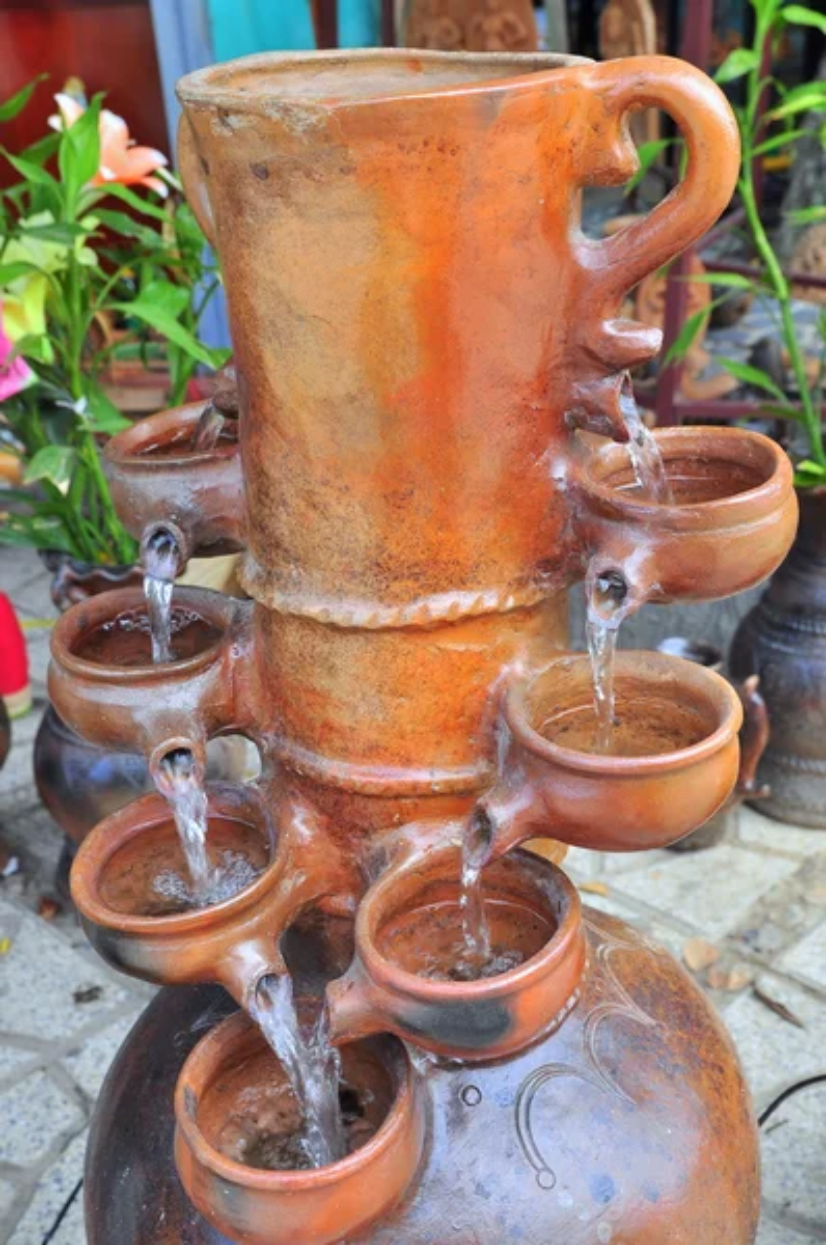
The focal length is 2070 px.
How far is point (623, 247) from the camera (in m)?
1.14
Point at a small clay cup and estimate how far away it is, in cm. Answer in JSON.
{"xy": [611, 783], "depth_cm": 111.5}
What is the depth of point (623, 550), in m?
1.18
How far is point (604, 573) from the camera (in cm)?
118.7
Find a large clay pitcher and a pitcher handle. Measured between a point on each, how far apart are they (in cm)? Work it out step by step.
Large clay pitcher: at (422, 357), depth ≈ 113.3 cm
Pitcher handle: at (700, 169), depth ≈ 109.9 cm
Gap across the image ≈ 17.6 cm
Depth gap = 113.3 − 109.9 = 3.4 cm
Distance = √(gap across the image² + depth gap²) = √(17.6² + 3.4²) = 17.9 cm
